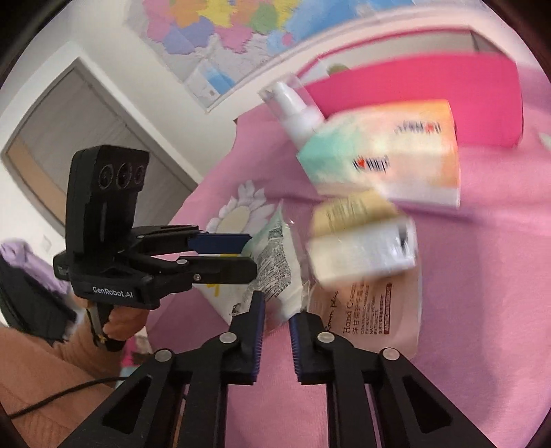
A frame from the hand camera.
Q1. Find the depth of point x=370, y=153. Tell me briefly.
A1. About 4.9 inches from the camera.

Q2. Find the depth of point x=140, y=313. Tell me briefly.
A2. About 6.2 inches from the camera.

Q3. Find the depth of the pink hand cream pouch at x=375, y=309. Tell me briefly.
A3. About 3.9 inches from the camera.

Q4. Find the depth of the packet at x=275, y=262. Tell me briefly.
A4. About 5.0 inches from the camera.

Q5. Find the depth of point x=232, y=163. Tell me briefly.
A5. About 17.9 inches from the camera.

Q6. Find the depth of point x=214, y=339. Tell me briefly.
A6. About 3.0 inches from the camera.

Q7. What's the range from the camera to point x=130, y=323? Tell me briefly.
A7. Roughly 6.0 inches.

